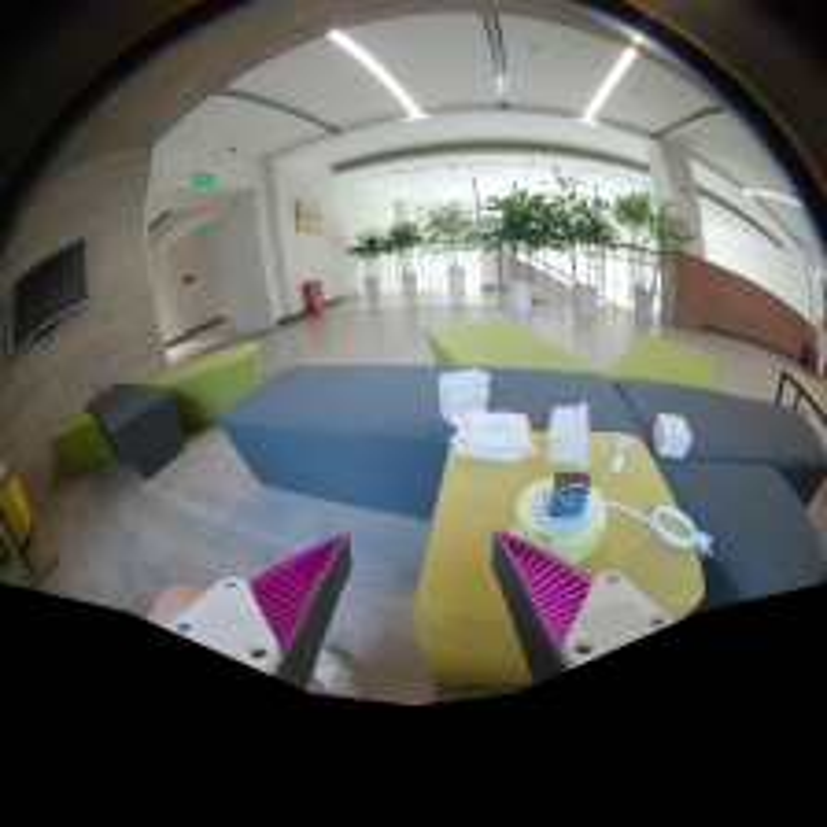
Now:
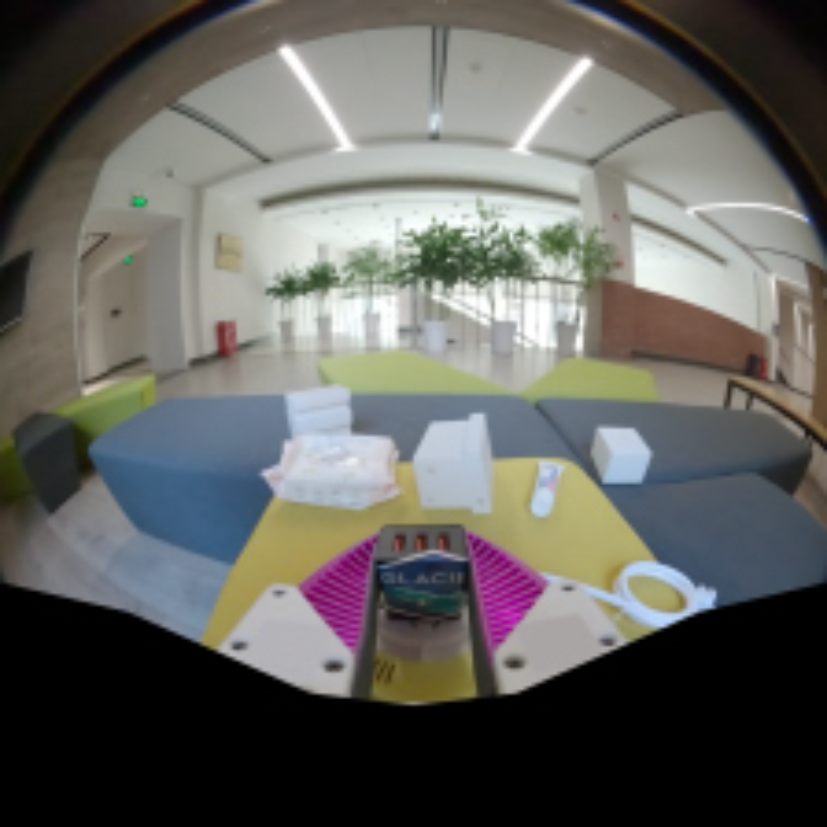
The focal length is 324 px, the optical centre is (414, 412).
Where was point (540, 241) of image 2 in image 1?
[617, 210]
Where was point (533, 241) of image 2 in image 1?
[610, 209]
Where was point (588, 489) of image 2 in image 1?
[646, 458]
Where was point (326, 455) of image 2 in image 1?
[487, 426]
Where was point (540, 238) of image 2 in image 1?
[617, 207]
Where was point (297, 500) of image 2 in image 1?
[474, 456]
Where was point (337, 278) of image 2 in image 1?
[420, 237]
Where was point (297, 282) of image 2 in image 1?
[379, 241]
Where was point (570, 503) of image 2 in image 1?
[633, 466]
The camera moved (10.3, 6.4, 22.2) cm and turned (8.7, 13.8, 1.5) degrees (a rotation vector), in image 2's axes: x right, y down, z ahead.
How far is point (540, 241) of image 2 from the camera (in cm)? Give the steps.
Match in image 1: (617, 210)
Lens distortion: too large to triangulate
Depth ≈ 353.2 cm
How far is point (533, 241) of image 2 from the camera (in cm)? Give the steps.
Match in image 1: (610, 209)
Lens distortion: too large to triangulate
Depth ≈ 356.6 cm
